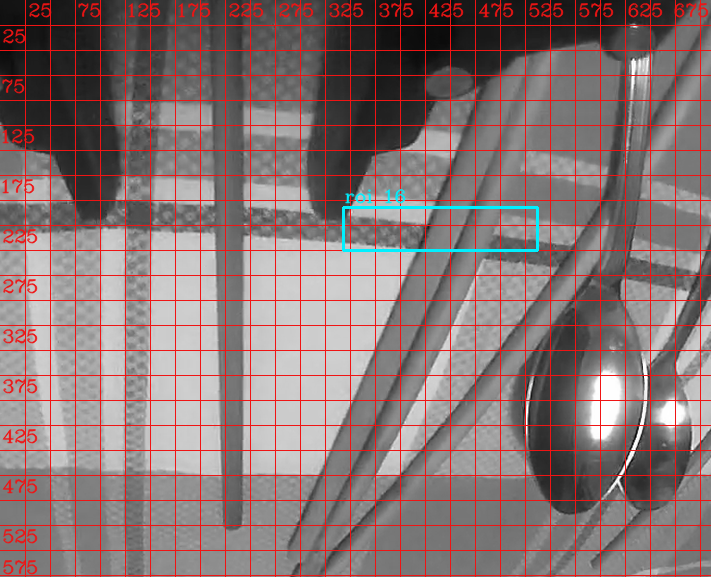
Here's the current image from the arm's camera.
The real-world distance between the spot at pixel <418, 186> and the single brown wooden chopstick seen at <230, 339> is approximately 6 centimeters.
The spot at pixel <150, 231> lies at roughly 13 centimeters from the camera.
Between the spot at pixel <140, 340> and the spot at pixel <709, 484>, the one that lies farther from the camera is the spot at pixel <709, 484>.
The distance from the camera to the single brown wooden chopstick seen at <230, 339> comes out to 15 centimeters.
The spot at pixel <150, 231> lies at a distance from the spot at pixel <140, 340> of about 3 centimeters.
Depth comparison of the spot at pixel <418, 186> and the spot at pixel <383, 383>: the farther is the spot at pixel <383, 383>.
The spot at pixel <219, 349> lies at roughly 15 centimeters from the camera.
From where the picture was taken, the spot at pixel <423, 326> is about 16 centimeters away.
